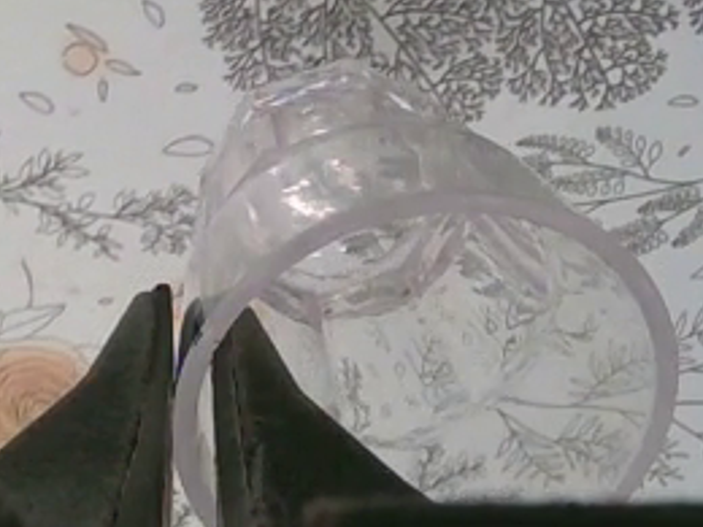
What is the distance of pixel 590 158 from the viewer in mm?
255

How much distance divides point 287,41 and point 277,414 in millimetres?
148

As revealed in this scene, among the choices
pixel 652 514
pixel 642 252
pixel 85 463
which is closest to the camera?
pixel 652 514

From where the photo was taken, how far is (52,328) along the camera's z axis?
0.837 feet

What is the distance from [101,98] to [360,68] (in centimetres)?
5.9

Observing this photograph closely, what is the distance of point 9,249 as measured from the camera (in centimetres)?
24.5

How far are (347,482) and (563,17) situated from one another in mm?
177

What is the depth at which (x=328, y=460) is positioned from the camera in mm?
90

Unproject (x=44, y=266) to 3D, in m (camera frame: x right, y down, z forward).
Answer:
(-0.073, 0.001, 0.248)

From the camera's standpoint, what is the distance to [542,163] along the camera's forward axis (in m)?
0.255

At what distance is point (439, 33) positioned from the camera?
238 mm

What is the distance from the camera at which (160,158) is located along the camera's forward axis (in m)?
0.241

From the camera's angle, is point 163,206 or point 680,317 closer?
point 163,206

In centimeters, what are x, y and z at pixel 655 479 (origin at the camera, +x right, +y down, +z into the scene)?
(7.8, 5.6, 29.5)

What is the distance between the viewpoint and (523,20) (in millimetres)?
239

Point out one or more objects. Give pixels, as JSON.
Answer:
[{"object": "clear glass", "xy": [477, 274]}]
